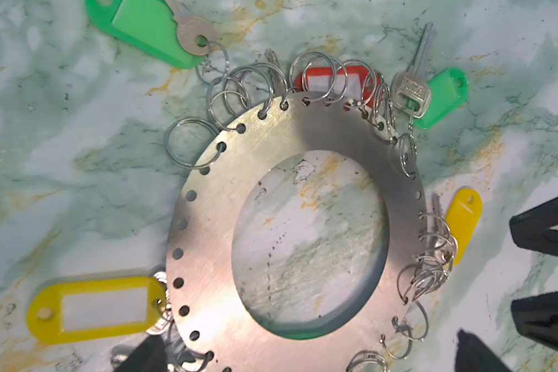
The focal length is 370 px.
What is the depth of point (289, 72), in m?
0.179
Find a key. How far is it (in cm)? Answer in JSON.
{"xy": [193, 27], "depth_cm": 15.8}
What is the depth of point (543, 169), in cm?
26.2
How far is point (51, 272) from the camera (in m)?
0.141
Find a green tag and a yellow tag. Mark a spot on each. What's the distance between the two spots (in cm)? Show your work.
Green tag: at (130, 13), depth ≈ 14.7 cm
Yellow tag: at (72, 310), depth ≈ 14.4 cm
Offset in the image plane ≈ 11.3 cm
Depth offset = 14.7 − 14.4 = 0.3 cm
Distance = √(offset in the image plane² + depth offset²) = √(11.3² + 0.3²) = 11.3 cm
